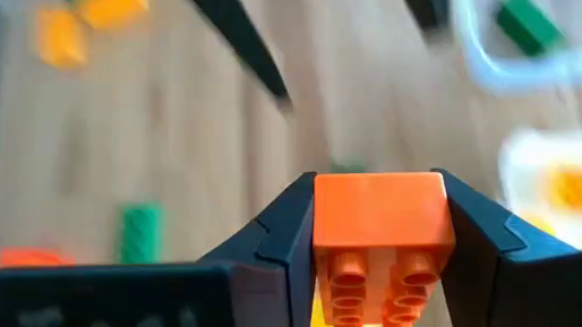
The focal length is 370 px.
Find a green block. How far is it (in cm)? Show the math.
Position in the image: (535, 33)
Edges: (501, 0), (550, 49)
Span in pixels = sqrt((550 - 501)^2 + (49 - 0)^2) = 69 px
Real span ≈ 5.8 cm
Depth = focal length * real span / span in pixels = 370 * 5.8 / 69 = 31.1 cm
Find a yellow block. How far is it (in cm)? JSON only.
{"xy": [111, 3], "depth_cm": 40.8}
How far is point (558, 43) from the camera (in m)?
0.30
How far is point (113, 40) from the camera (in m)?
0.42
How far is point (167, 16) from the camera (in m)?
0.41
